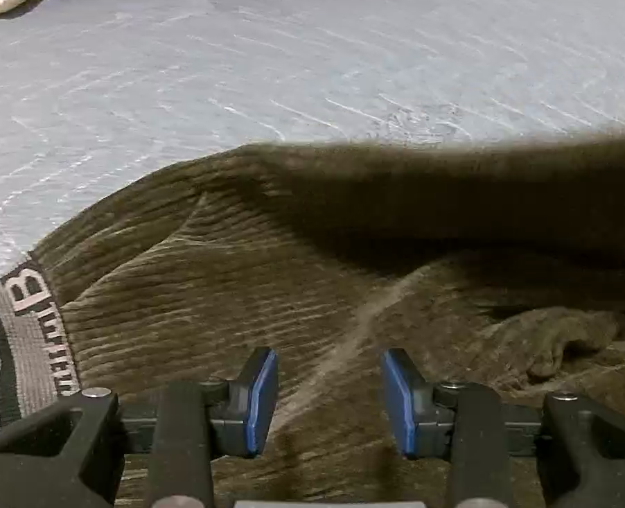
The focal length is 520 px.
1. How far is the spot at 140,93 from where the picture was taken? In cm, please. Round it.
about 43 cm
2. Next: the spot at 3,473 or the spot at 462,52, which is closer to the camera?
the spot at 3,473
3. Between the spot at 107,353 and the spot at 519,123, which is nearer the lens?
the spot at 107,353
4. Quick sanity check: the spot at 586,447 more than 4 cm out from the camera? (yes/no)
yes
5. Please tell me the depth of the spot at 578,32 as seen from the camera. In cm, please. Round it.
about 53 cm
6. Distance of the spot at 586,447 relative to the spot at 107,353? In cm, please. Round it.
about 18 cm
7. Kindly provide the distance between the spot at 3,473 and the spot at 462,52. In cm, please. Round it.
about 52 cm
